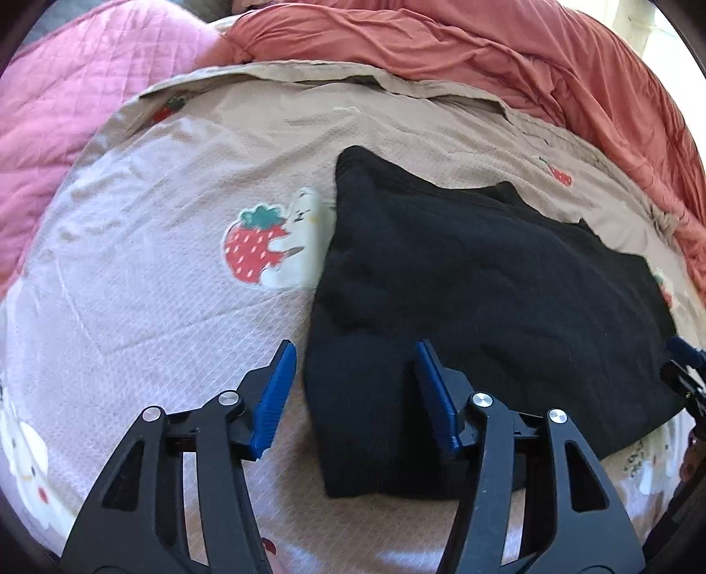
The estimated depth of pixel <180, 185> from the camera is 20 centimeters.
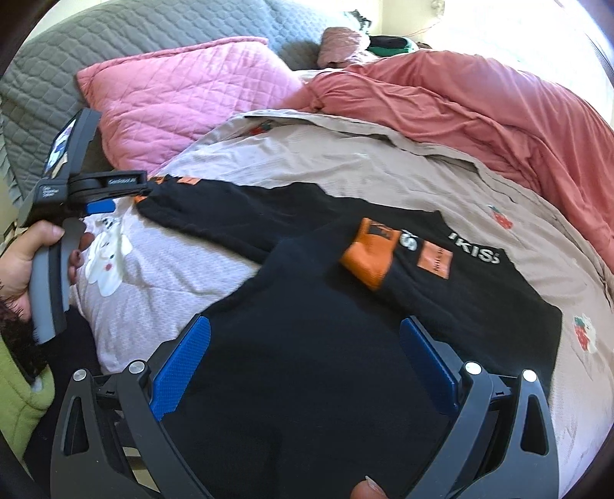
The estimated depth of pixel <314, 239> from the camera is 28 centimeters.
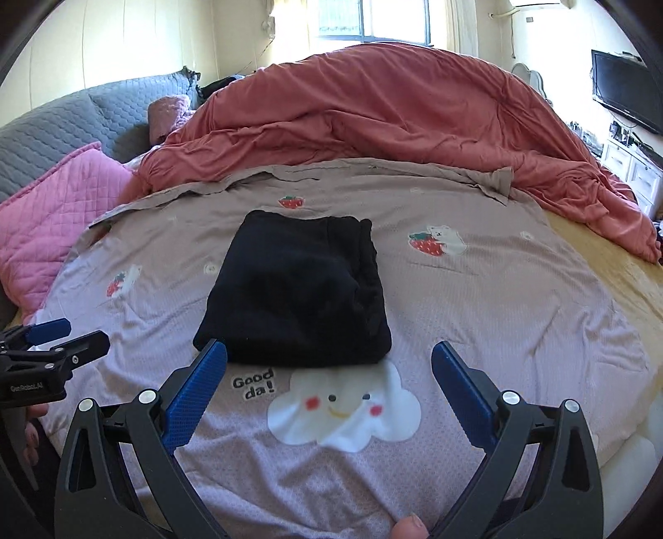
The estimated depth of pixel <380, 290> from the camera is 27 centimeters.
